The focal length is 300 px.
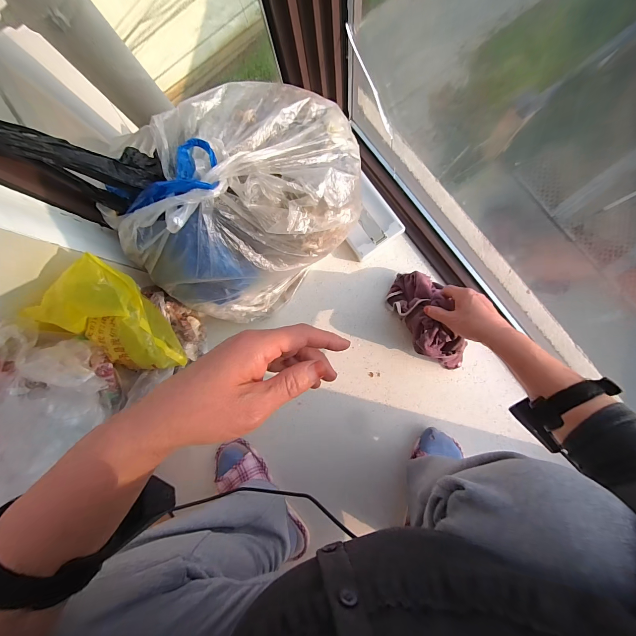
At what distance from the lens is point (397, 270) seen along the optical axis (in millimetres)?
616

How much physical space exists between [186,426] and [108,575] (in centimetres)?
23.5

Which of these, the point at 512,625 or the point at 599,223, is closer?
the point at 512,625

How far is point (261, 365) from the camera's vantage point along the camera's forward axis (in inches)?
8.06

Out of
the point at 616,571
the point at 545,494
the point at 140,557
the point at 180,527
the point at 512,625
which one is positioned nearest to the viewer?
the point at 512,625

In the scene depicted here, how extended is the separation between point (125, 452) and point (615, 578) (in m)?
0.315

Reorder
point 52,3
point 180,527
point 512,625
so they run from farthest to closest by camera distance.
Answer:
point 52,3 → point 180,527 → point 512,625

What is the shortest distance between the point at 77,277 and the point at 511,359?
0.562 meters

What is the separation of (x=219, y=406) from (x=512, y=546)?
24.6 centimetres

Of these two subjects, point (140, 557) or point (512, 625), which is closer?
point (512, 625)

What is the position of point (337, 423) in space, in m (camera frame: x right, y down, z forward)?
(0.041, 0.221, 0.622)

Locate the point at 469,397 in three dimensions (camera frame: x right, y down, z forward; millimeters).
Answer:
(299, 157, 586)

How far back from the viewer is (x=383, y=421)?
0.603 metres

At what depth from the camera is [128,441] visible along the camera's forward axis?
17.3cm

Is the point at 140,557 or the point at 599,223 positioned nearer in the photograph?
the point at 140,557

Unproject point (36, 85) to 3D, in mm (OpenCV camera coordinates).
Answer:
(-622, -514, 658)

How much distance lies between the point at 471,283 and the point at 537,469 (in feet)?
1.262

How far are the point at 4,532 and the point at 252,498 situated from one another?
15.69 inches

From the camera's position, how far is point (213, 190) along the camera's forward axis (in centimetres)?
37.8

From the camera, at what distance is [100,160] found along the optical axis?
14.31 inches

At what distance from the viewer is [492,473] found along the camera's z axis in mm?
282

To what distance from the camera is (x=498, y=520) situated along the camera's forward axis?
243mm

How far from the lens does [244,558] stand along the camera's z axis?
40.4cm
